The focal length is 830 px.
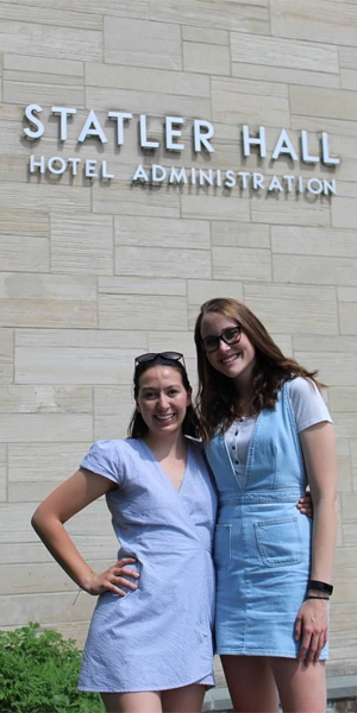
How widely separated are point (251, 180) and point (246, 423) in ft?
11.0

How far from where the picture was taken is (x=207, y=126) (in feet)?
18.8

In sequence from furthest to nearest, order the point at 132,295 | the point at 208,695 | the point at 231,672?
the point at 132,295
the point at 208,695
the point at 231,672

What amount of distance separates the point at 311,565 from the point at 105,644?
669 mm

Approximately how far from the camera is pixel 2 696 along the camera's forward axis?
376 cm

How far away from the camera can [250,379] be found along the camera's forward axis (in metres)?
2.82

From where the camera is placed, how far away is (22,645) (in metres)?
4.30

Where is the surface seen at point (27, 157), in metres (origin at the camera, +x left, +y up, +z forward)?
(0.97, 1.28, 5.36)

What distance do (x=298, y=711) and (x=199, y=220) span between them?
3.70 metres

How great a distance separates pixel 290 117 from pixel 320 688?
4.38 metres

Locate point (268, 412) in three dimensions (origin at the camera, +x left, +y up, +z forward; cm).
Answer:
(-29, -18, 269)

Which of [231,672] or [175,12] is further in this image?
[175,12]

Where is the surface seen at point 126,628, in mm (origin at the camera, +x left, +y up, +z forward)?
(155, -813, 2492)

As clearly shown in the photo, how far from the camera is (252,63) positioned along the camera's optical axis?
5.91m

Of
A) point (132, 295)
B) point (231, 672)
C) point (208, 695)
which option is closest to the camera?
point (231, 672)

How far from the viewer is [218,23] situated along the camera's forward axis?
5.89 m

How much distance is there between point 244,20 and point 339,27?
0.76 m

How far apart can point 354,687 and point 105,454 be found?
275 cm

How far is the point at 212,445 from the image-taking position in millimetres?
2785

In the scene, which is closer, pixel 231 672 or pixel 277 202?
pixel 231 672

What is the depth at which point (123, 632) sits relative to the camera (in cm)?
249

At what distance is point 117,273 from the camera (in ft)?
17.6

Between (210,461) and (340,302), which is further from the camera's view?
(340,302)
